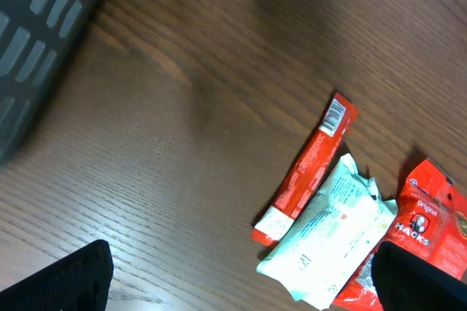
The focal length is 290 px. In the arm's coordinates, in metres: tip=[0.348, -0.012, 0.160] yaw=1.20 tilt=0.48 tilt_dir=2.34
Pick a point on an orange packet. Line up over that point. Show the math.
Orange packet: pixel (437, 228)
Spot straight below the gripper: (197, 187)
Offset right in the image: about 0.219 m
Offset up in the image: about -0.036 m
Image right, in the arm's axes = (cos(yaw), sin(yaw)) = (cos(1.20), sin(1.20)) = (0.362, 0.932)
Image up, in the arm's axes = (-sin(yaw), cos(yaw)) = (-0.932, 0.362)
Move = offset right * image right + offset up * image up = 0.219 * (0.362, 0.932) + (-0.036) * (-0.932, 0.362) = (0.113, 0.191) m
Target = tip + move = (0.348, -0.012) + (0.113, 0.191) = (0.461, 0.179) m
Distance to move = sqrt(0.113^2 + 0.191^2) = 0.222 m
Lined up before the move (within 0.02 m)? 0.222 >= 0.02, so no
